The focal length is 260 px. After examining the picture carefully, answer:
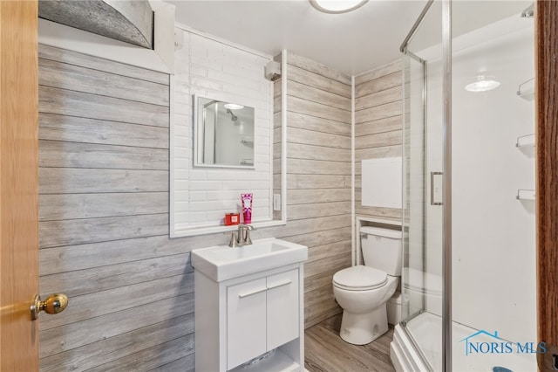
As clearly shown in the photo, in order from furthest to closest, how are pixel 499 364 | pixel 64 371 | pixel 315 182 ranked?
pixel 315 182, pixel 499 364, pixel 64 371

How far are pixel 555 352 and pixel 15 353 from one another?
101 centimetres

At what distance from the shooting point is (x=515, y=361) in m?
1.61

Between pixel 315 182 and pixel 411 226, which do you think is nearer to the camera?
pixel 411 226

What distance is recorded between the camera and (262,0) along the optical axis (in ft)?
5.18

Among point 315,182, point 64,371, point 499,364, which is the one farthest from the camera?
point 315,182

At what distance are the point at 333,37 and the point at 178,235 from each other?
5.95 feet

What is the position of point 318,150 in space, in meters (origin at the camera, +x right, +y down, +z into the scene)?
(0.37, -0.33, 2.42)

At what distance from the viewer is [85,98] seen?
54.5 inches

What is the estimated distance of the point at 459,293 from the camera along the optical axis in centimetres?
195

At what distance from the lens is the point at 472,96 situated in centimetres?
193

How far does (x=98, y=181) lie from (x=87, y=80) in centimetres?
53

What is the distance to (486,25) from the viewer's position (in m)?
1.82

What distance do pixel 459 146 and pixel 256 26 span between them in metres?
1.75

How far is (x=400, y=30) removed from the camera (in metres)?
1.90

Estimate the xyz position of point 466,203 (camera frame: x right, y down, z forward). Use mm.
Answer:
(1409, 127, 1969)

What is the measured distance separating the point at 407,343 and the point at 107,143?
7.29ft

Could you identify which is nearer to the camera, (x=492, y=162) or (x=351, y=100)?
(x=492, y=162)

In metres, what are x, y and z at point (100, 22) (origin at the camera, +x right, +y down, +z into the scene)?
(-0.88, -0.80, 1.29)

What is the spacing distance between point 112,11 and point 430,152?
200 cm

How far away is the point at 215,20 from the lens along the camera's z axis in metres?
1.77

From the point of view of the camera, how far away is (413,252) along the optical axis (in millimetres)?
2014

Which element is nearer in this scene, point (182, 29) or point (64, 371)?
point (64, 371)
